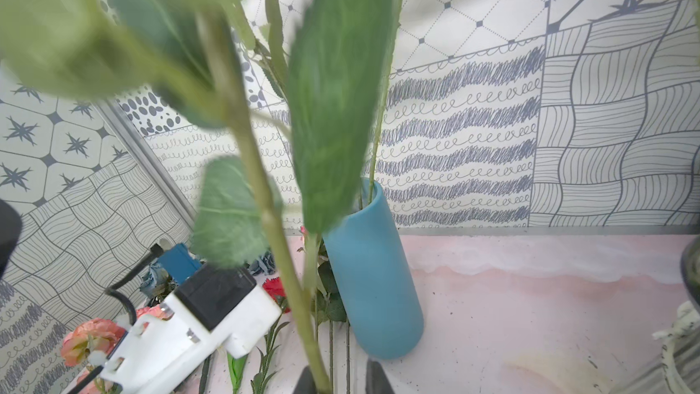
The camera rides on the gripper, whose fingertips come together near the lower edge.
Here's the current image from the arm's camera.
Q: In this wrist-cam shot, is the vase at x=362, y=245 right of the fingers?
A: Yes
Q: How far ahead, along the approach direction, is the vase at x=362, y=245 from the gripper fingers?
A: 17.0 cm
